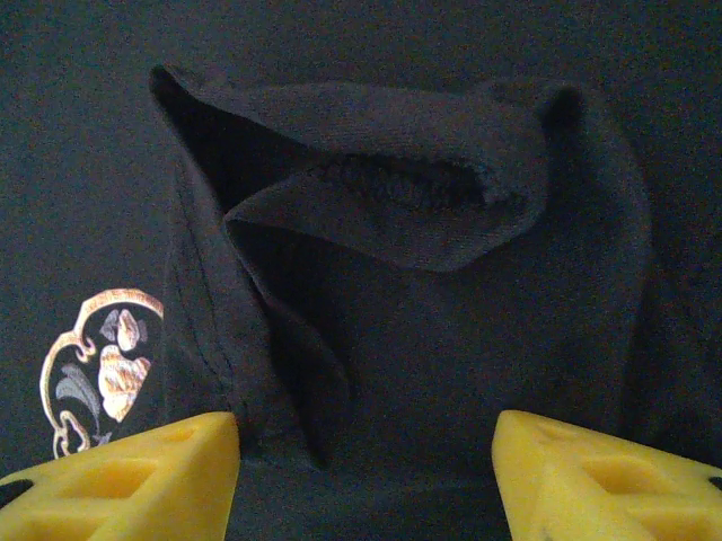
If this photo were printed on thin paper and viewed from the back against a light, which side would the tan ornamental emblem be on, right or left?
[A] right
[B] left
A
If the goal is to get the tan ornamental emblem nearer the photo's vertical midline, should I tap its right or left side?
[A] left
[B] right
A
